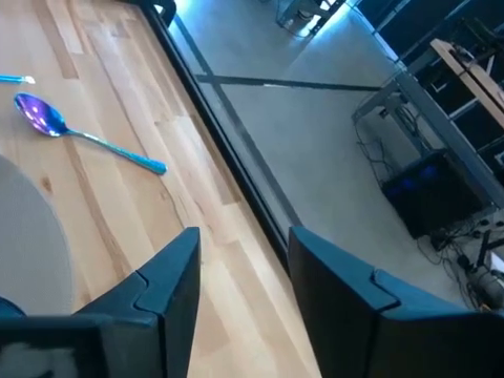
If the blue handle at x=154, y=166 were mistakenly moved to exactly where the spoon at x=45, y=119 is, would it shift to the left or right?
Answer: left
When the blue handle at x=154, y=166 is dragged toward the photo's centre, which side of it trails, right or left?
Answer: left
Which answer, left or right, is the true side of the gripper where the spoon at x=45, y=119 sits in the camera view?
Answer: left
